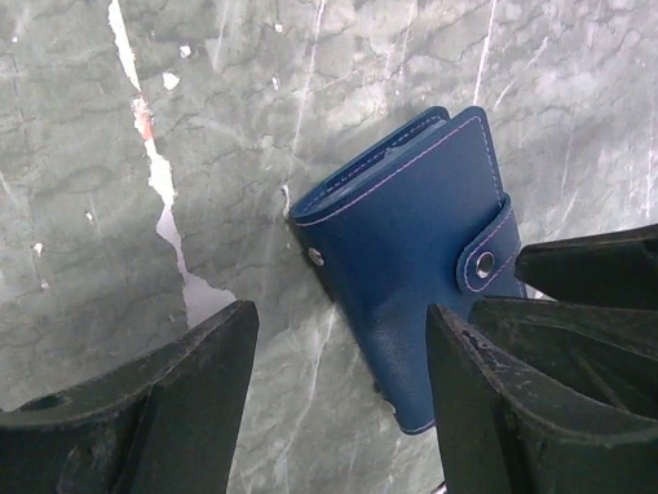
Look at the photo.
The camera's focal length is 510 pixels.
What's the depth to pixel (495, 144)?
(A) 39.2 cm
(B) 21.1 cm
B
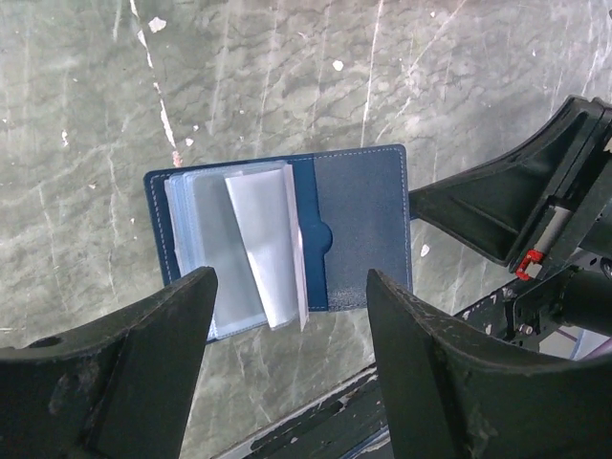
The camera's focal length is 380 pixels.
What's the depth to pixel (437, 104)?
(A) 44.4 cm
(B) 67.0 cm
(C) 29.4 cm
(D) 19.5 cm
C
